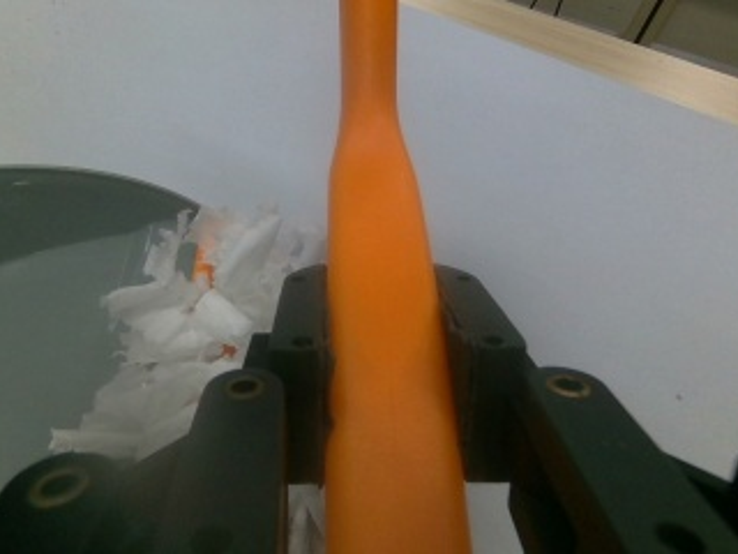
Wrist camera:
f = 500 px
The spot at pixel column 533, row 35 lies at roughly 35.3 cm from the camera.
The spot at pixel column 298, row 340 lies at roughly 8.1 cm from the camera.
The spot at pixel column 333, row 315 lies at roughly 9.6 cm from the camera.
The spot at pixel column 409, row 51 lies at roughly 28.8 cm from the camera.
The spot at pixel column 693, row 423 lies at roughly 16.8 cm from the camera.
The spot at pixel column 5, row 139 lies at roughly 21.0 cm from the camera.
